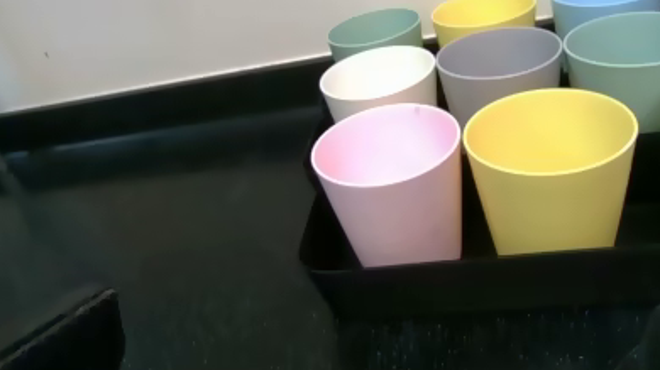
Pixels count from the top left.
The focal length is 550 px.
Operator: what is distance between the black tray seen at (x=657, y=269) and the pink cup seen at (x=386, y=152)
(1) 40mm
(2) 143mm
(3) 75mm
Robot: 2
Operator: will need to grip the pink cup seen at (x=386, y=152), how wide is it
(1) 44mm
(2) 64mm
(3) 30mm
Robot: 2
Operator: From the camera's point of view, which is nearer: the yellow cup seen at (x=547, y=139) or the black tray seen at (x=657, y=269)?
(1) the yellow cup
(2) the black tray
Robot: 2
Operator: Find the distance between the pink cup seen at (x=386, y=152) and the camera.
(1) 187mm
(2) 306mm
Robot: 2
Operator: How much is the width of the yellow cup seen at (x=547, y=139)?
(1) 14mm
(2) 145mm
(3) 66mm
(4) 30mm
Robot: 3
